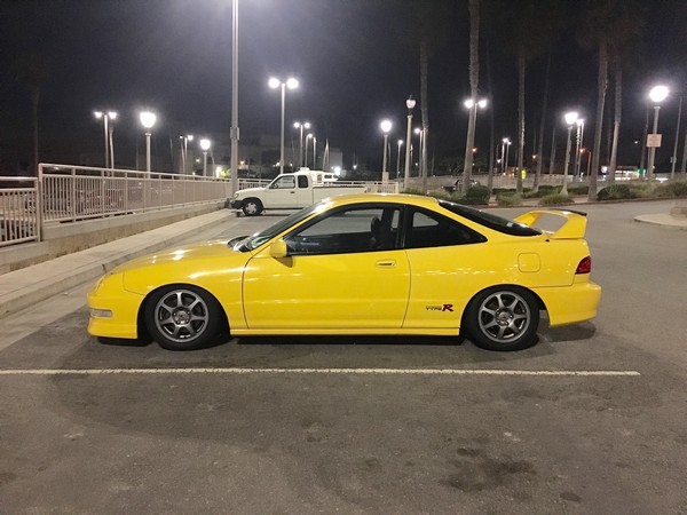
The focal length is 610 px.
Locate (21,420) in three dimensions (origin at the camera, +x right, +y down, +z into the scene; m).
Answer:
(-2.19, 1.11, 4.12)

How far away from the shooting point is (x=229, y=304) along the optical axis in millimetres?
5516

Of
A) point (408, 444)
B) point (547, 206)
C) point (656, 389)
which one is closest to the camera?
point (408, 444)

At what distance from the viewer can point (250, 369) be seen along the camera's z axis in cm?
523

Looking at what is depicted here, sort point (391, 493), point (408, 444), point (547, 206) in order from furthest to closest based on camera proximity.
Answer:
point (547, 206) → point (408, 444) → point (391, 493)

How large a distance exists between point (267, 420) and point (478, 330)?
2.38m

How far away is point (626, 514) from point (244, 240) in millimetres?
4369

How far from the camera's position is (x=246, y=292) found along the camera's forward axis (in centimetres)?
547

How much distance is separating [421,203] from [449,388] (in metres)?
1.88

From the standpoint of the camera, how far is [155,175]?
19.9 meters

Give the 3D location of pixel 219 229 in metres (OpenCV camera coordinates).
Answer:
(-3.87, -0.87, 18.83)

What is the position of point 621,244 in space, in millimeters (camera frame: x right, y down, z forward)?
(6596, -313, 14375)

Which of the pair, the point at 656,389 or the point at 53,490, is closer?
the point at 53,490

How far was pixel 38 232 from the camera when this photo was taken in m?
10.3

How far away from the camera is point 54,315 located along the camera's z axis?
714 cm

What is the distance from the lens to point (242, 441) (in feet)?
12.6

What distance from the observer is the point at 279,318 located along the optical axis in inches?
218

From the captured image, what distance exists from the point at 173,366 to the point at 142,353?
1.82 feet

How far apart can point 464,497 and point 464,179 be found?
31014 mm

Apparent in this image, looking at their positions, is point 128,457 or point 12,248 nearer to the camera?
point 128,457

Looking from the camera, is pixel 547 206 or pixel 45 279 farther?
pixel 547 206

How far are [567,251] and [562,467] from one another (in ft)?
8.80

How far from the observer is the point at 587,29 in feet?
107
